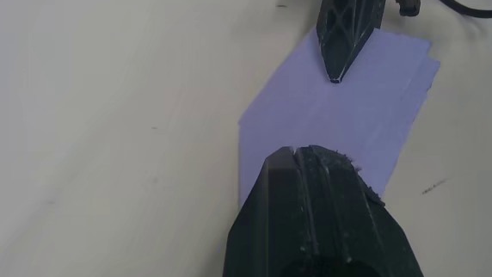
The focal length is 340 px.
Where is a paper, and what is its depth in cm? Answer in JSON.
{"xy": [362, 116], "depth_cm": 14.3}
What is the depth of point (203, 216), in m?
0.155
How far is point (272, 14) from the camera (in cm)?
23.7
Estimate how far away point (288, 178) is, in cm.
7.1
